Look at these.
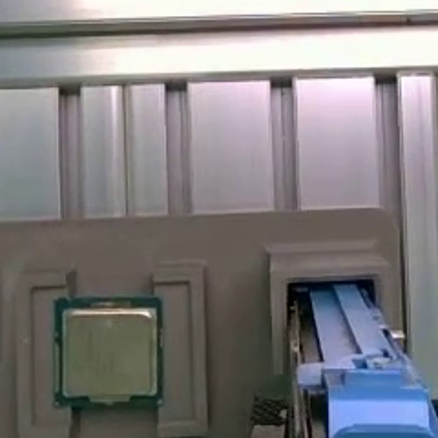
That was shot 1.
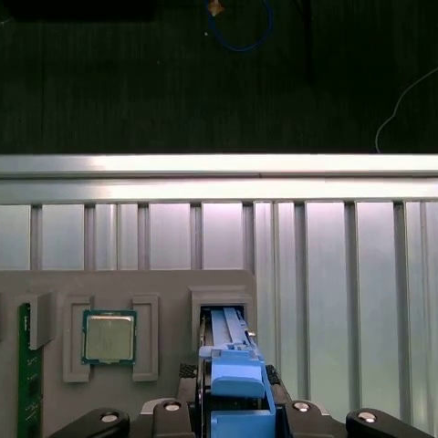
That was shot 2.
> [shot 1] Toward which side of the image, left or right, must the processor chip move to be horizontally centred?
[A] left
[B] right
B
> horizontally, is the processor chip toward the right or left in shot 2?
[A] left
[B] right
A
